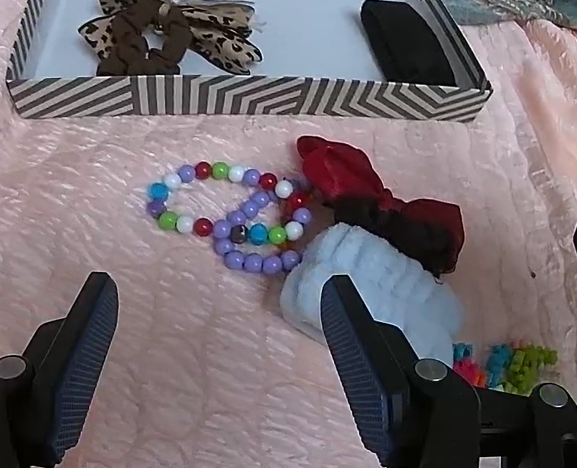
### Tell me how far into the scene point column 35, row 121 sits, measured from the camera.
237 mm

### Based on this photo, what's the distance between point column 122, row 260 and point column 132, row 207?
31 mm

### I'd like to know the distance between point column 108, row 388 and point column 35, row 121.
173 mm

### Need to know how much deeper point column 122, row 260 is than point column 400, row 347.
111 mm

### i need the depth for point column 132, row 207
218 mm

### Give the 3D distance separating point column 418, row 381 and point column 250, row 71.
256 mm

